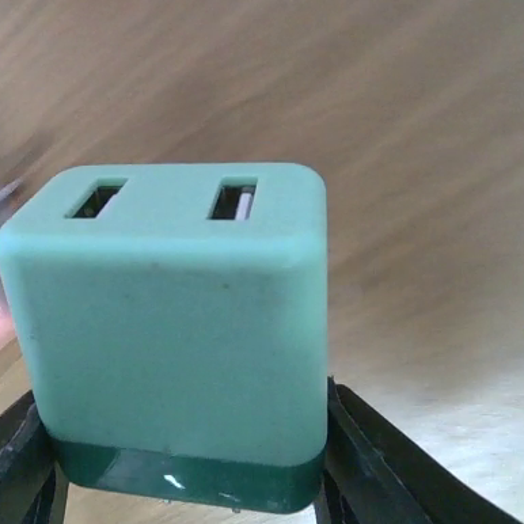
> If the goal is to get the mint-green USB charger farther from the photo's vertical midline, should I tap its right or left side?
Right
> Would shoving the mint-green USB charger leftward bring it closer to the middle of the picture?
No
